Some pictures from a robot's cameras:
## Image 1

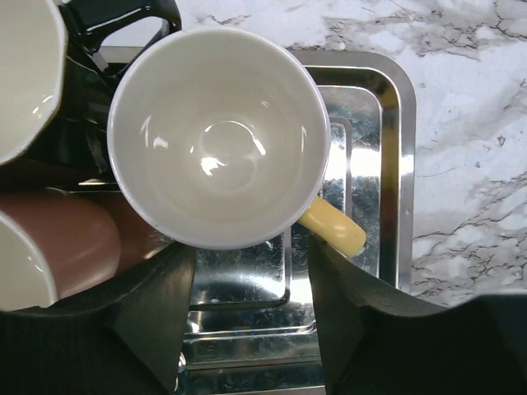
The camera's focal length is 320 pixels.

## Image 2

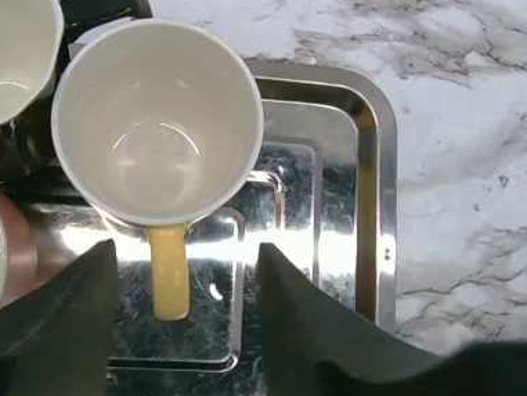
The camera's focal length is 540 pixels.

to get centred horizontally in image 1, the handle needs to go left.
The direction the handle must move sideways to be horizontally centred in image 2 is right.
